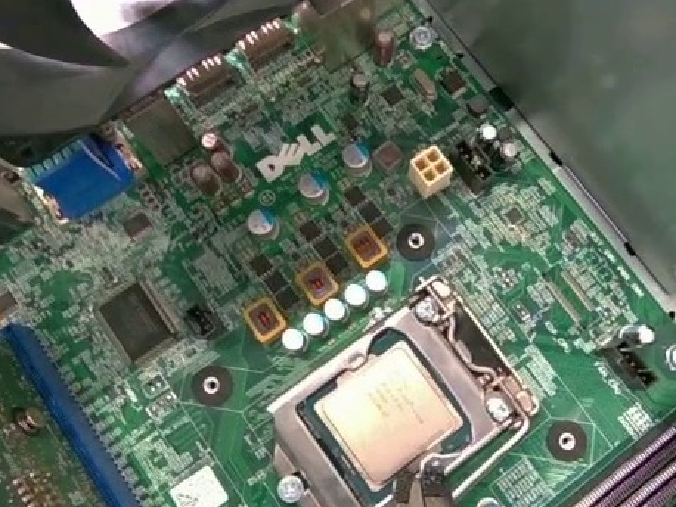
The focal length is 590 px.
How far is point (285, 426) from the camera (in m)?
0.170
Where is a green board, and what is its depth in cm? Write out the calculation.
Position in the image: (542, 282)
Endpoints: (133, 484), (540, 159)
Apparent size = sqrt((540 - 133)^2 + (484 - 159)^2) = 521 px
Physical size ≈ 16.1 cm
Depth = focal length * physical size / apparent size = 590 * 16.1 / 521 = 18.2 cm
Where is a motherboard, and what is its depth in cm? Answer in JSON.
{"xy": [329, 283], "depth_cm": 17.6}
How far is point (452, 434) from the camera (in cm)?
17.0
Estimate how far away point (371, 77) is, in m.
0.198
